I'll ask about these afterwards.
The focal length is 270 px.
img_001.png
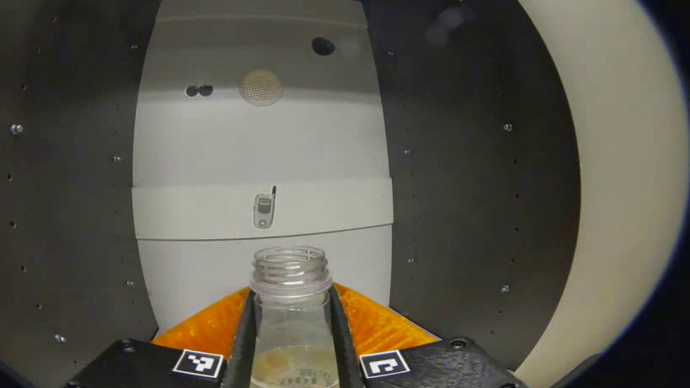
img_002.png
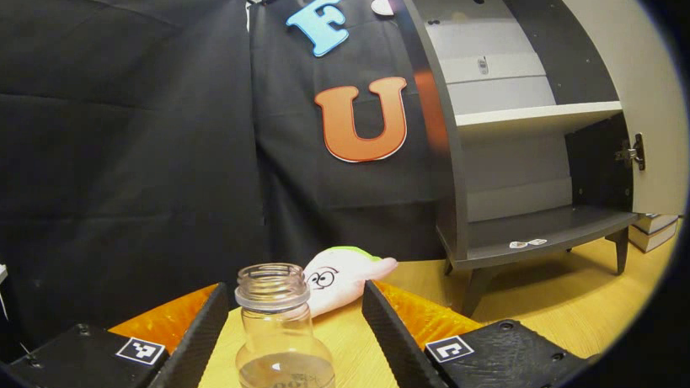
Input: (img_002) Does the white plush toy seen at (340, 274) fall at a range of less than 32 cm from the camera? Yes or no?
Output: no
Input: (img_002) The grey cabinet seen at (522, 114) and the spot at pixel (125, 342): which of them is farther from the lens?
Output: the grey cabinet seen at (522, 114)
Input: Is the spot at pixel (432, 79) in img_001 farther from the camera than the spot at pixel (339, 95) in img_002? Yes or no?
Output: no
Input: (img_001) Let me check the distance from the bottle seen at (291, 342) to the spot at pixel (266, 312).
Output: 2 cm
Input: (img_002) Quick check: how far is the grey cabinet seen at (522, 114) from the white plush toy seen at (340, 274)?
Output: 40 cm
